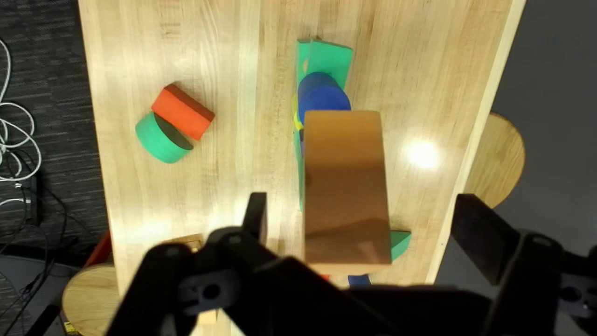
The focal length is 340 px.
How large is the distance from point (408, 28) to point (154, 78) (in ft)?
1.20

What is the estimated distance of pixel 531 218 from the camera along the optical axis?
169.9cm

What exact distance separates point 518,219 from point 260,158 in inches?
65.23

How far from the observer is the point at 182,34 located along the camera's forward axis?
462 millimetres

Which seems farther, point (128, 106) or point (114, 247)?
point (114, 247)

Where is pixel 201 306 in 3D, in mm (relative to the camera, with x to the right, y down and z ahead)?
(-32, 45, 112)

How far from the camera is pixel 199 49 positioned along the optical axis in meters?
0.47

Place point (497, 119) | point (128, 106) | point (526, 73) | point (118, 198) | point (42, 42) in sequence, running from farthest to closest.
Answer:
1. point (526, 73)
2. point (42, 42)
3. point (497, 119)
4. point (118, 198)
5. point (128, 106)

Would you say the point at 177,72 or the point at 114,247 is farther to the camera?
the point at 114,247

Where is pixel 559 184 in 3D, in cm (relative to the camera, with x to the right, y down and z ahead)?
(131.8, 8.2, 173.2)

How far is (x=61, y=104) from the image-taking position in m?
1.37

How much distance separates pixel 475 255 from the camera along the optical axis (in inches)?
5.56

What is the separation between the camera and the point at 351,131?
6.72 inches

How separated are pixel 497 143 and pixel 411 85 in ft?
1.91

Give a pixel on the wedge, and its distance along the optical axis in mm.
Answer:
(345, 186), 157 mm

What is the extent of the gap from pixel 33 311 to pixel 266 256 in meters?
2.02

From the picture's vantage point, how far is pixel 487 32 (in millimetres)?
490

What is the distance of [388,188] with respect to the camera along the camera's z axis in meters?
0.59
